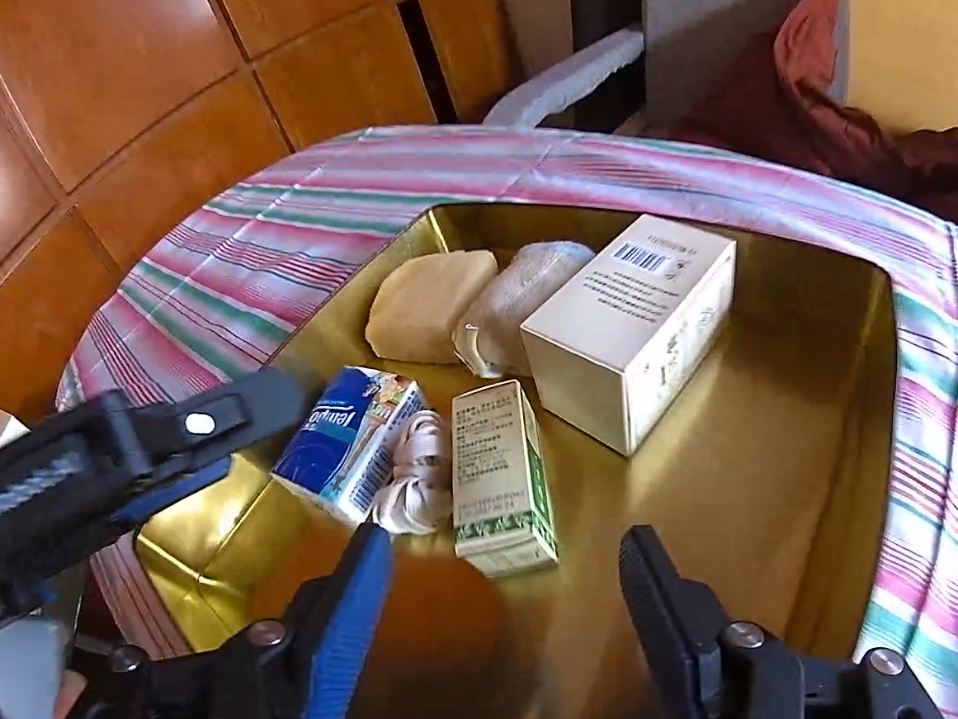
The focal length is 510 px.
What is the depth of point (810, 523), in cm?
17.2
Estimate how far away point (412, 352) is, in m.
0.271
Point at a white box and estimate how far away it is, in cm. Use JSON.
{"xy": [630, 328], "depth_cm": 18.4}
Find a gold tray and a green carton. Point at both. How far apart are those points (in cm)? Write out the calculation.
Gold tray: pixel (755, 499), depth ≈ 18.6 cm
Green carton: pixel (502, 476), depth ≈ 18.4 cm
Offset in the image plane ≈ 10.4 cm
Depth offset = 18.6 − 18.4 = 0.2 cm
Total distance = √(offset in the image plane² + depth offset²) = √(10.4² + 0.2²) = 10.4 cm
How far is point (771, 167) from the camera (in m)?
0.334
